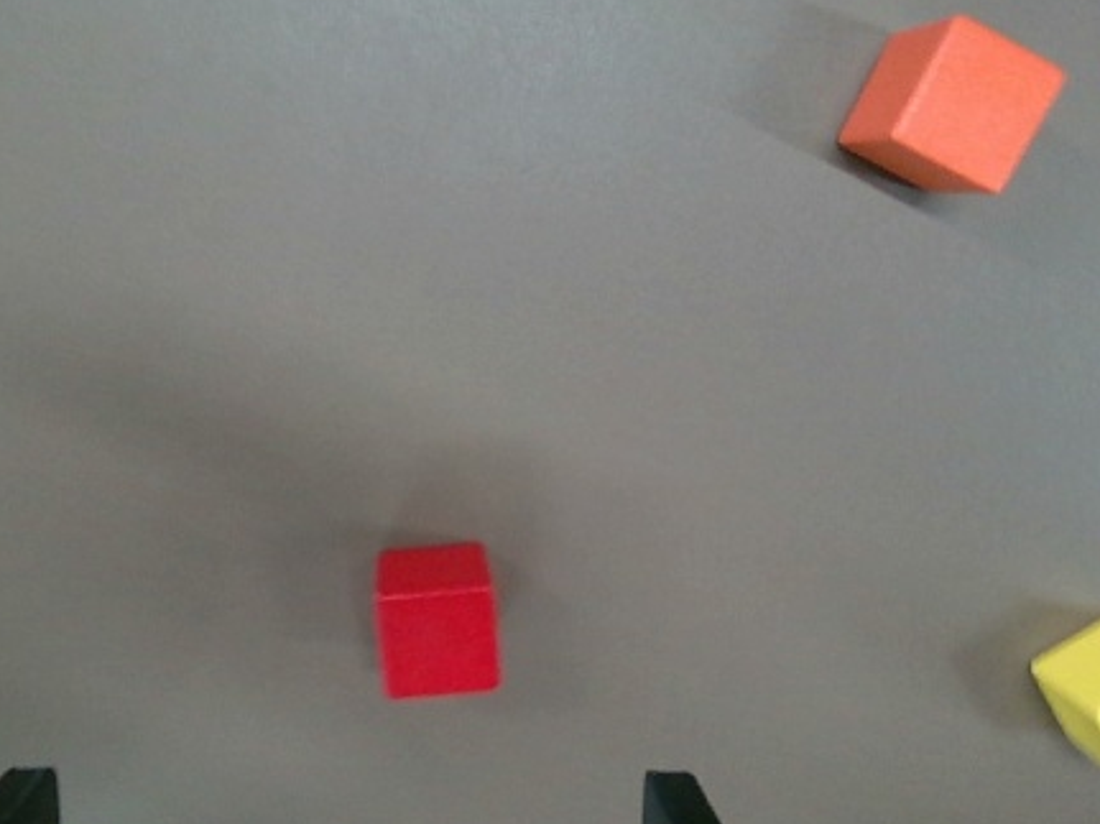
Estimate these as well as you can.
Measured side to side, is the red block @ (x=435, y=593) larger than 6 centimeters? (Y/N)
N.

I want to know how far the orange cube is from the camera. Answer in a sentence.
From the lens, the orange cube is about 35.9 centimeters away.

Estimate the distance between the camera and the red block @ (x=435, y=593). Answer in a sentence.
The distance between the lens and the red block @ (x=435, y=593) is 40.4 centimeters.

